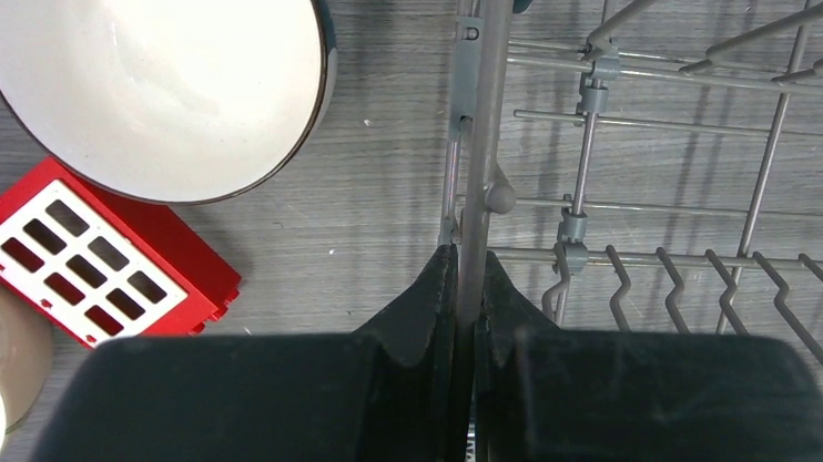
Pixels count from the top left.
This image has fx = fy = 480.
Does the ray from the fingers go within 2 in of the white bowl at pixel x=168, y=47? no
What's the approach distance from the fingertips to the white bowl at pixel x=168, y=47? approximately 63 mm
